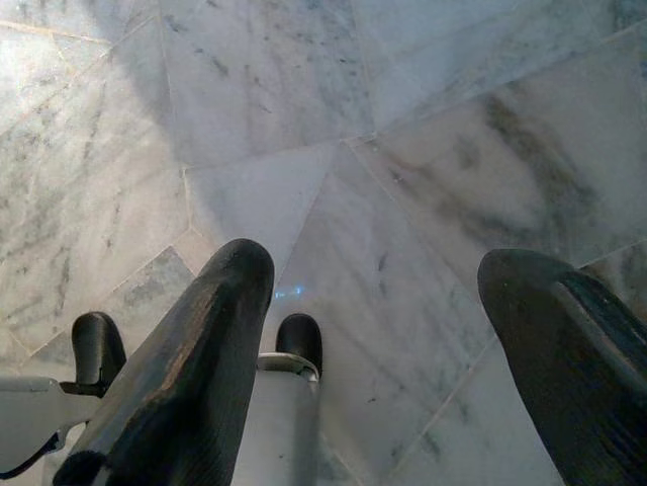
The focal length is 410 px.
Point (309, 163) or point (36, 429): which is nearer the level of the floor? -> Point (309, 163).
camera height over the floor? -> 64.8 centimeters.
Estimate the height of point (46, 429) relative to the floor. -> 21.4 centimeters.
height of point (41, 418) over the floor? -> 21.6 centimeters.
